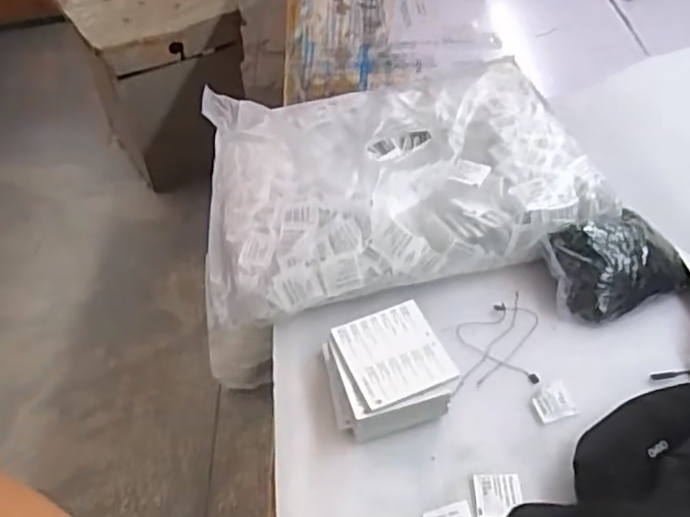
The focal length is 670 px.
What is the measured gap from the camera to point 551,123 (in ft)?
2.675

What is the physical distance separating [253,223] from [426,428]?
0.970 feet

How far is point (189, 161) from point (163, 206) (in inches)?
6.67

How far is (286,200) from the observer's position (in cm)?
75.1

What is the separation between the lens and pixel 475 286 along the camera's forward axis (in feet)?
2.446

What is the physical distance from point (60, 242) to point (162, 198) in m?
0.321

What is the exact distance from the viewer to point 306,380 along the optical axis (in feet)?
2.237

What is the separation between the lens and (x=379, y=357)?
641 mm

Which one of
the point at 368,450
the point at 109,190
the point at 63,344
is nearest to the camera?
the point at 368,450

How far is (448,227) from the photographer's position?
2.404ft

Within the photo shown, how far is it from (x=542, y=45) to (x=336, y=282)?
0.715 metres

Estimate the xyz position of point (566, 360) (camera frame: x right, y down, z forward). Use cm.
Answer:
(22.5, 10.4, 67.4)

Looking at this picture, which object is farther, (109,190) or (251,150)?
(109,190)

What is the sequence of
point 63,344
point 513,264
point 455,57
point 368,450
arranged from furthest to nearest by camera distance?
point 63,344
point 455,57
point 513,264
point 368,450

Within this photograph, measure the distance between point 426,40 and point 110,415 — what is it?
1.109 meters

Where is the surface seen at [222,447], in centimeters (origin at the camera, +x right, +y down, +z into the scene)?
(-26.8, 41.6, 150.3)

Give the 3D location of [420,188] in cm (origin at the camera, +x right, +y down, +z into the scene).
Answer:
(8.4, -7.7, 74.3)

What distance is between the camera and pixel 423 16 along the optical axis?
4.052 ft

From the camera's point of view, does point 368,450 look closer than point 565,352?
Yes

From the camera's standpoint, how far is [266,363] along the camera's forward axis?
155.9 cm

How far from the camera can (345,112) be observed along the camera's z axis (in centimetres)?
87.5

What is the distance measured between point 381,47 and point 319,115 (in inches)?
13.63

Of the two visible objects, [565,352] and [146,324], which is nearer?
[565,352]
